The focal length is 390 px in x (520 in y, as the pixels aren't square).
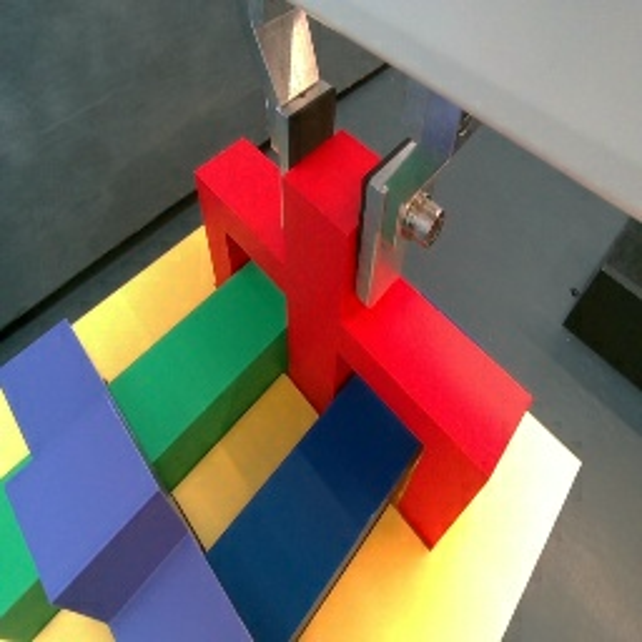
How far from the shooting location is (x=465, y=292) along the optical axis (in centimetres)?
31.2

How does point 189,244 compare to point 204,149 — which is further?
point 204,149

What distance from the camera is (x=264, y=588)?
0.141 m

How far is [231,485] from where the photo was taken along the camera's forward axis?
7.18 inches

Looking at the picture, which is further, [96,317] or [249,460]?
[96,317]

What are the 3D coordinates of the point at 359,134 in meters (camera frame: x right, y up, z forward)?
(0.048, 0.146, 0.401)

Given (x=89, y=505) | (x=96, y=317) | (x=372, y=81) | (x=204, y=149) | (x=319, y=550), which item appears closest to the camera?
(x=89, y=505)

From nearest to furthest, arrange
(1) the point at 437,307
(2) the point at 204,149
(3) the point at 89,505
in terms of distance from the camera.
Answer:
(3) the point at 89,505 → (1) the point at 437,307 → (2) the point at 204,149

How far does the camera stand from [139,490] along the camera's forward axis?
4.15 inches

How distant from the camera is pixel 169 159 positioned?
1.069 feet

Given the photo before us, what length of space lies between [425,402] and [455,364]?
1.7cm

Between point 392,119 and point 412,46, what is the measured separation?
372mm

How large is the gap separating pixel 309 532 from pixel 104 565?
0.072m

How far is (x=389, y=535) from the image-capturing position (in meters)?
0.176

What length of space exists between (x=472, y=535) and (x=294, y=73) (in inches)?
6.39

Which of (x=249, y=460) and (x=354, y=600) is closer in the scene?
(x=354, y=600)

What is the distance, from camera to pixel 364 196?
0.118 metres

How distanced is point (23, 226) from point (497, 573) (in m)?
0.332

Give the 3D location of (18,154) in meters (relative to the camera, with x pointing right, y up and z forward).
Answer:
(-0.205, 0.089, 0.271)

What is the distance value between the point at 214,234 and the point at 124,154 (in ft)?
0.512

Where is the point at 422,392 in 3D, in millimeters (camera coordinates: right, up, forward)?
(38, -18, 138)

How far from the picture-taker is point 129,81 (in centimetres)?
30.6

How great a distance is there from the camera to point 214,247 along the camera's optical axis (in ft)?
0.698
